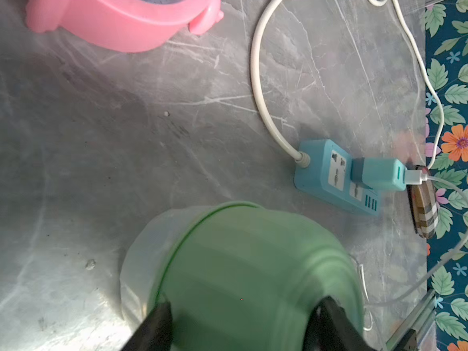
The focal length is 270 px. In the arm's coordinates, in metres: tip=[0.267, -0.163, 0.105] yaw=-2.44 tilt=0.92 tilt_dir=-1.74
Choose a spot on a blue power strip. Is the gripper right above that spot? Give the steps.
Blue power strip: pixel (325, 179)
Going straight down, the gripper lands at: (250, 316)
Gap right in the image ~ 0.165 m
Gap up in the image ~ 0.049 m
Image right, in the arm's axes = (cos(yaw), sin(yaw)) = (cos(-2.44), sin(-2.44)) = (-0.764, -0.645)
Image up, in the arm's axes = (-sin(yaw), cos(yaw)) = (0.645, -0.764)
Move = gap right * image right + gap up * image up = 0.165 * (-0.764, -0.645) + 0.049 * (0.645, -0.764) = (-0.094, -0.144) m
New position = tip + move = (0.267, -0.163) + (-0.094, -0.144) = (0.173, -0.307) m
Length of the move = sqrt((-0.094)**2 + (-0.144)**2) = 0.172 m
Lined up (within 0.02 m)? 0.172 >= 0.02, so no
